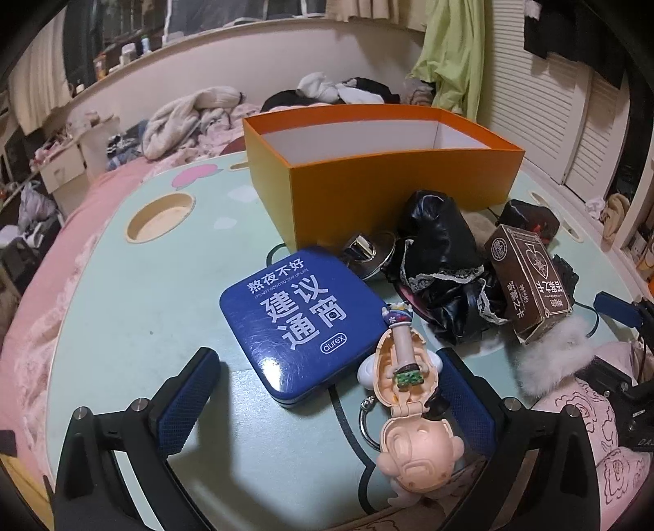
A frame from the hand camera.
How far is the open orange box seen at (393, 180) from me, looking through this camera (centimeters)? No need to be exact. It's about 13 cm away.
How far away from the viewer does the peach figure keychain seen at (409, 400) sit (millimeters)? Maybe 84 mm.
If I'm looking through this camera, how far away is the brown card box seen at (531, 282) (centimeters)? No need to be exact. The camera is 9 cm from the brown card box seen at (531, 282).
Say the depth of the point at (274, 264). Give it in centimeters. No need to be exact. 12 cm.
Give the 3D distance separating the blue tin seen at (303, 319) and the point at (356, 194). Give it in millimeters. About 69 mm, straight-line.
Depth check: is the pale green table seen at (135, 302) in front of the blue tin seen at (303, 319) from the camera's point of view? No
